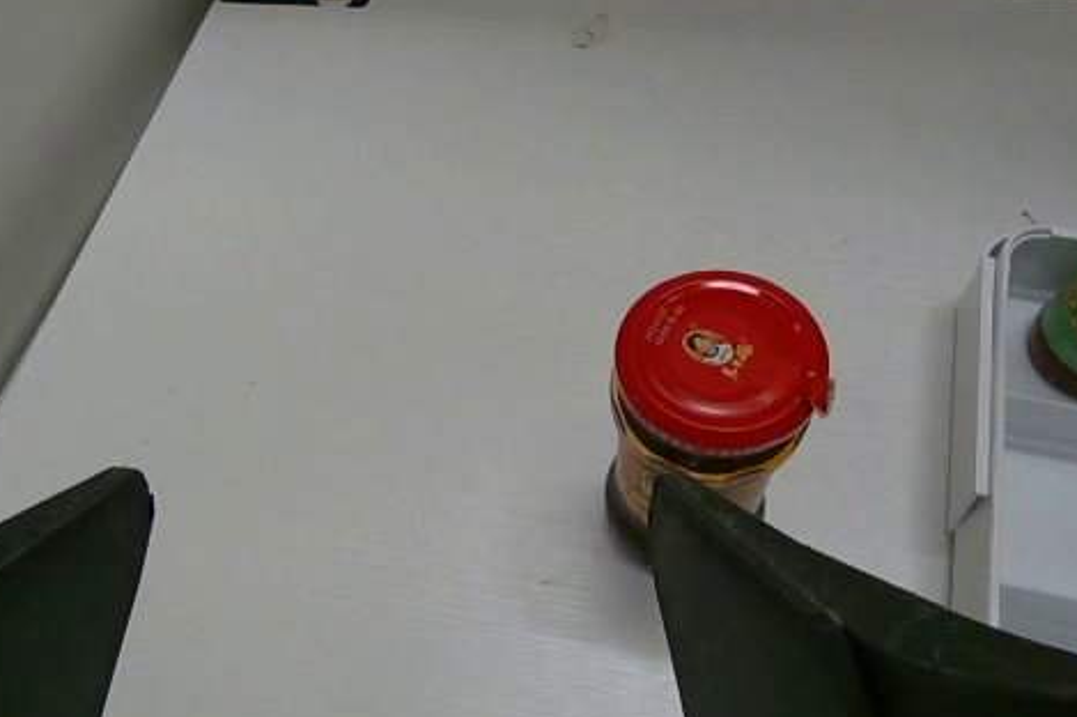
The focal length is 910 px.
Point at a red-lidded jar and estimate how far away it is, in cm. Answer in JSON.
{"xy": [722, 380], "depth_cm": 27.9}
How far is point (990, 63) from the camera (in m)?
0.50
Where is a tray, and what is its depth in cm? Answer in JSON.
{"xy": [1064, 486], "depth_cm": 37.3}
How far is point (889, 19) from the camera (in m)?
0.53
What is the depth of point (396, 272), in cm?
49.2
